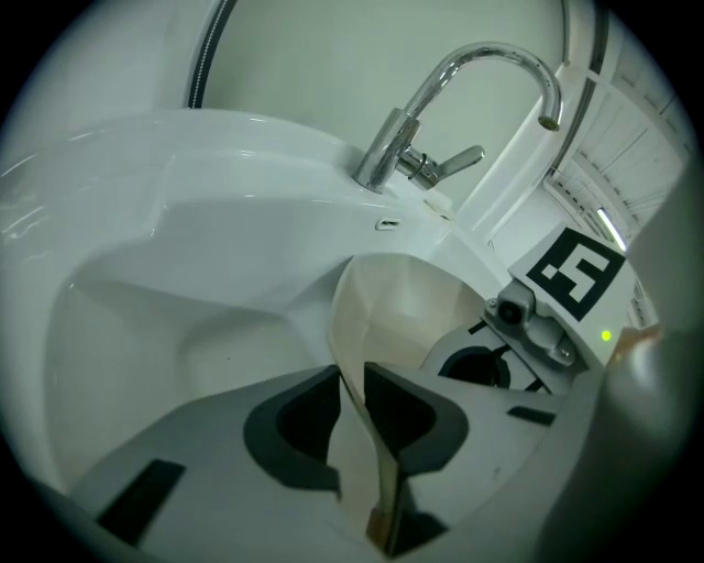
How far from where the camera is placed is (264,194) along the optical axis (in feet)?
0.312

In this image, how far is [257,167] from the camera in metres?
0.114

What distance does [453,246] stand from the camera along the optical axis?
39.5 centimetres

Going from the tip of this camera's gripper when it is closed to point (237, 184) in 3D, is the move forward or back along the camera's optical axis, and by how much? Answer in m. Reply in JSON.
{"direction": "back", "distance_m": 0.021}

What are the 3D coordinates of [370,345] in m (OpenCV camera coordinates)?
(0.026, 0.087, 0.220)

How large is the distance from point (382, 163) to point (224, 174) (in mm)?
172

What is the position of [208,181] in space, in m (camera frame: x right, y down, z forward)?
(-0.092, -0.065, 0.078)

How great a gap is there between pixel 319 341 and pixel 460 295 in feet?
0.852

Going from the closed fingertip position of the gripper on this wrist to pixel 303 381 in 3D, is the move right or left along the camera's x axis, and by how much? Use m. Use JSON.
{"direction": "left", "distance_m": 0.033}

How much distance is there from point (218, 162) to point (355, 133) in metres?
0.226

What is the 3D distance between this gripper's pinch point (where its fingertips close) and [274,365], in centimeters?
10.0

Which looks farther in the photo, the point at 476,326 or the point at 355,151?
the point at 355,151

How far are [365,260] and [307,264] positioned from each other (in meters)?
0.083

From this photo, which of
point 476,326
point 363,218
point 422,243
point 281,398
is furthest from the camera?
point 422,243

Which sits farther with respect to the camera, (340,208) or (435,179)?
(435,179)

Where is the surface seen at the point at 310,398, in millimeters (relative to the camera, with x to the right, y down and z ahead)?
(-19, 54, 67)

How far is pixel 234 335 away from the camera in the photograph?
0.467 ft

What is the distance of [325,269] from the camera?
0.183m

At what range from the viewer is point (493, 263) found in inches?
16.12

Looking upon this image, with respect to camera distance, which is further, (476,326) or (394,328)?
(394,328)

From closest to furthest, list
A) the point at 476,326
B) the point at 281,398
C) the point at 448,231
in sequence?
the point at 281,398
the point at 476,326
the point at 448,231

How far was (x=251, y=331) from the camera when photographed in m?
0.155

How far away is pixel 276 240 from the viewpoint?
121mm

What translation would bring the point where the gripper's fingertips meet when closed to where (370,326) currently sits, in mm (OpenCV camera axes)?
(19, 11, 129)

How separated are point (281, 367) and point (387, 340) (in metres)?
0.152

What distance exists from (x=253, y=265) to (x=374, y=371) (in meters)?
0.115

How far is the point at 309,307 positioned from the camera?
0.661ft
